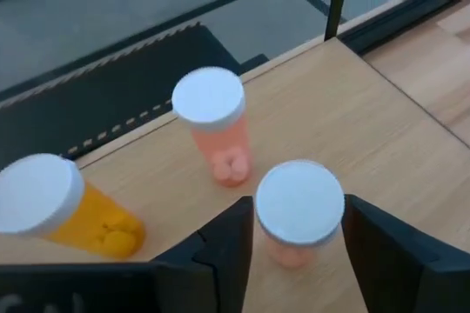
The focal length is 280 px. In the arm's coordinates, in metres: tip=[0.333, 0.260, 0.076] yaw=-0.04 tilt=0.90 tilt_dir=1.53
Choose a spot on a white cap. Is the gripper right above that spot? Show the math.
White cap: at (300, 204)
Spot straight below the gripper: (297, 208)
Offset right in the image ~ -0.002 m
Offset up in the image ~ -0.009 m
Image right, in the arm's axes = (cos(yaw), sin(yaw)) = (cos(-0.04), sin(-0.04)) = (0.999, -0.040)
Image up, in the arm's axes = (-sin(yaw), cos(yaw)) = (0.040, 0.999)
Move = offset right * image right + offset up * image up = -0.002 * (0.999, -0.040) + (-0.009) * (0.040, 0.999) = (-0.002, -0.009) m
Goal = tip + move = (0.333, 0.260) + (-0.002, -0.009) = (0.331, 0.251) m
Length of the move = sqrt((-0.002)**2 + (-0.009)**2) = 0.009 m
Lined up (within 0.02 m)? 0.009 < 0.02, so yes
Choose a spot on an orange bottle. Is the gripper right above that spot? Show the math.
Orange bottle: at (68, 213)
Spot straight below the gripper: (297, 208)
Offset right in the image ~ -0.074 m
Offset up in the image ~ -0.010 m
Image right, in the arm's axes = (cos(yaw), sin(yaw)) = (cos(-0.04), sin(-0.04)) = (0.999, -0.040)
Image up, in the arm's axes = (-sin(yaw), cos(yaw)) = (0.040, 0.999)
Move = offset right * image right + offset up * image up = -0.074 * (0.999, -0.040) + (-0.010) * (0.040, 0.999) = (-0.074, -0.007) m
Goal = tip + move = (0.333, 0.260) + (-0.074, -0.007) = (0.259, 0.253) m
Length of the move = sqrt((-0.074)**2 + (-0.007)**2) = 0.074 m
Lined up (within 0.02 m)? 0.074 >= 0.02, so no
